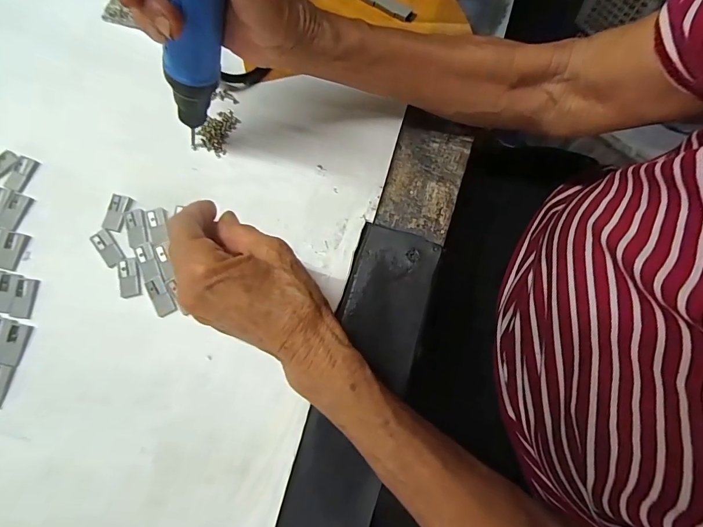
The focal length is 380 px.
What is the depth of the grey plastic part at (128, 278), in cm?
27.7
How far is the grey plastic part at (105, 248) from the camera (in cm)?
28.3
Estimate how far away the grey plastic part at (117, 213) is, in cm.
29.1
